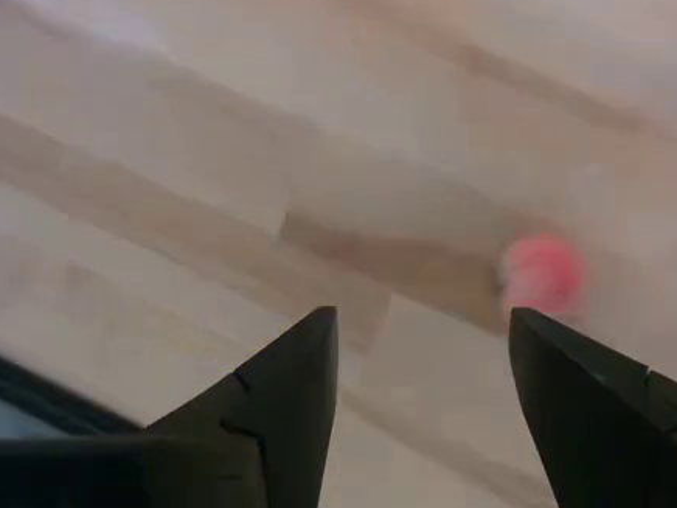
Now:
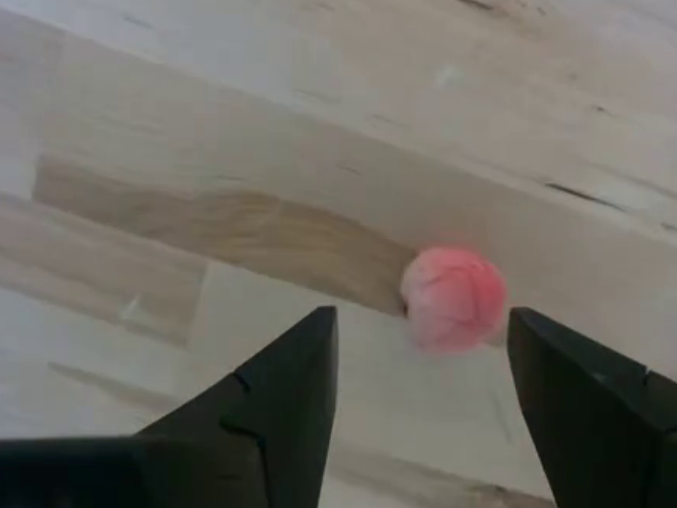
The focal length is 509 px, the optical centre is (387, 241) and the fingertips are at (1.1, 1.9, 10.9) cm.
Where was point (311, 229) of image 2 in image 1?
[465, 273]
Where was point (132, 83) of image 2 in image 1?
[356, 161]
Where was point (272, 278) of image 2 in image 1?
[434, 309]
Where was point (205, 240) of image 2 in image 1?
[389, 275]
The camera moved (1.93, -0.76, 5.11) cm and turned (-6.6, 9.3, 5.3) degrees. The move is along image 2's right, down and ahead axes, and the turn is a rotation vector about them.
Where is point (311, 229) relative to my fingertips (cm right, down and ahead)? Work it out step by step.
In image 1: (465, 273)
Lens distortion: small
Corrected for the turn = (465, 273) rotated by (6.6, -9.3, -5.3) degrees = (382, 211)
Parallax in x = 382 - 311 = 71 px
Pixels from centre = 382 - 387 = -5 px
Depth = (focal length · move right - pixels from centre · move ahead) / parallax = (509 · 1.93 - (-5) · 5.11) / 71 = (982.37 - (-25.55)) / 71 = 1007.92 / 71 = 14.2 cm
Right of the camera = (x - centre x) · depth / focal length = (311 - 387) · 14.2 / 509 = -2.1 cm
Down from the camera = (y - centre y) · depth / focal length = (229 - 241) · 14.2 / 509 = -0.3 cm
From the fingertips = (right, down, depth) - fingertips = (-2.1, -0.3, 14.2) - (1.1, 1.9, 10.9) = (-3.2, -2.2, 3.3) cm
Would closing now pinch that exact spot? no
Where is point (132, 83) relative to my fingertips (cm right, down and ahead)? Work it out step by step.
In image 1: (356, 161)
Lens distortion: small
Corrected for the turn = (356, 161) rotated by (6.6, -9.3, -5.3) degrees = (259, 104)
Parallax in x = 259 - 132 = 127 px
Pixels from centre = 259 - 387 = -128 px
Depth = (focal length · move right - pixels from centre · move ahead) / parallax = (509 · 1.93 - (-128) · 5.11) / 127 = (982.37 - (-654.08)) / 127 = 1636.45 / 127 = 12.9 cm
Right of the camera = (x - centre x) · depth / focal length = (132 - 387) · 12.9 / 509 = -6.5 cm
Down from the camera = (y - centre y) · depth / focal length = (83 - 241) · 12.9 / 509 = -4.0 cm
From the fingertips = (right, down, depth) - fingertips = (-6.5, -4.0, 12.9) - (1.1, 1.9, 10.9) = (-7.6, -5.9, 2.0) cm
Would closing now pinch that exact spot? no
